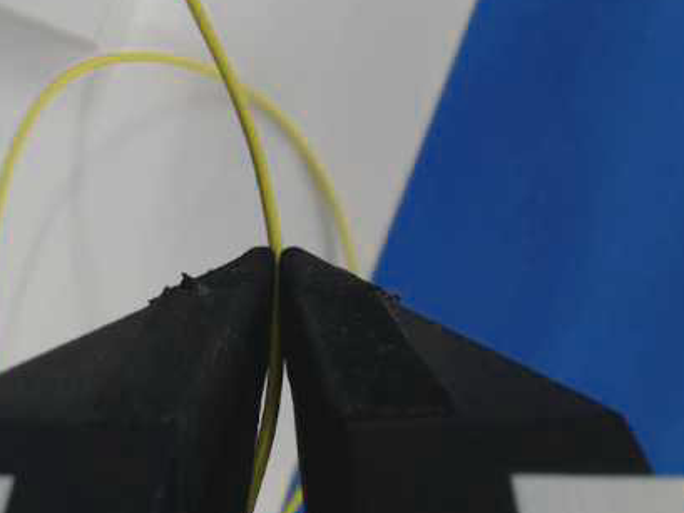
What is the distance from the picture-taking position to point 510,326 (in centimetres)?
30.8

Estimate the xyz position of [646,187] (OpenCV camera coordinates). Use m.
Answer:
(0.088, -0.020, 0.314)

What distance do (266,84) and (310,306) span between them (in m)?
0.161

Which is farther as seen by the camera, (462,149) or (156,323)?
(462,149)

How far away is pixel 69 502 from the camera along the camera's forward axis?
6.8cm

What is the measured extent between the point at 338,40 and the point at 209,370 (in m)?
0.196

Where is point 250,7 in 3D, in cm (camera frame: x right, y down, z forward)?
(-2.3, -6.4, 27.1)

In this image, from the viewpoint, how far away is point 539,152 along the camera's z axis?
0.306m

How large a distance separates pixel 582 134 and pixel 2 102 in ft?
0.527

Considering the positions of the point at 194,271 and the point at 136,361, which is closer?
the point at 136,361

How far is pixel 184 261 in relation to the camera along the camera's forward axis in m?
0.272

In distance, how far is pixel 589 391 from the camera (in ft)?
1.035

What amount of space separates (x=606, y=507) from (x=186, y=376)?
3.6 centimetres

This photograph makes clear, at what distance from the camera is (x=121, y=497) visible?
0.068 metres

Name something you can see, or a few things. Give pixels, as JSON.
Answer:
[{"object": "solder", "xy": [263, 179]}]

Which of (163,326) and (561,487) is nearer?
(561,487)

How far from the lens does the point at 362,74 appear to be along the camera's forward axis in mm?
280

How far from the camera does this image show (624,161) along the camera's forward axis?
1.024ft
